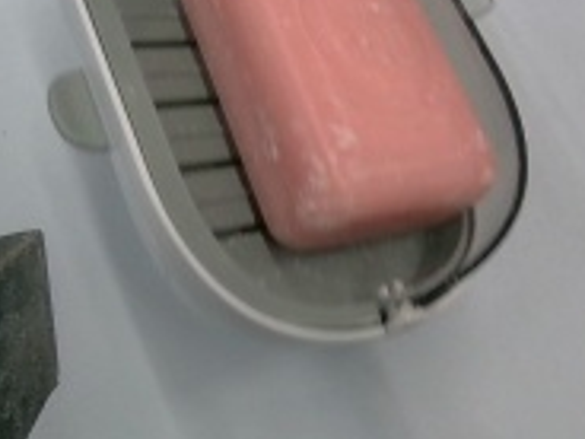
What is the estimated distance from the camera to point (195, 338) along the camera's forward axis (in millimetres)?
182

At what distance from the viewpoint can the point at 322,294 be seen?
0.140 meters

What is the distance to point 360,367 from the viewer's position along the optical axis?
0.594 feet

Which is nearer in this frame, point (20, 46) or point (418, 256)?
point (418, 256)

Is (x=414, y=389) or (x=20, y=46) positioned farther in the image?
(x=20, y=46)

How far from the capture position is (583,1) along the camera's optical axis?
22.0 centimetres

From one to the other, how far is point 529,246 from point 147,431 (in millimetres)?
114

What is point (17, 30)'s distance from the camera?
21.1 cm

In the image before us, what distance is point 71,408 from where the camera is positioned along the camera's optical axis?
0.175 m

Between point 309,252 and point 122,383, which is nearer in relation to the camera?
point 309,252

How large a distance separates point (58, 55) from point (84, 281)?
71 millimetres

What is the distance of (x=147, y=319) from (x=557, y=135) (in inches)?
5.09

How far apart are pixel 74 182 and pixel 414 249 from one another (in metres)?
0.100

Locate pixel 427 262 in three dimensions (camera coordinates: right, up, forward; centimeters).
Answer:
(2.9, -0.9, 15.0)

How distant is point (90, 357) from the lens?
7.08 inches

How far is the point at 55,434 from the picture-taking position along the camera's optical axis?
173mm

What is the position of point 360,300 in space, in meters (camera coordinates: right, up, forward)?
(0.014, -0.017, 0.142)
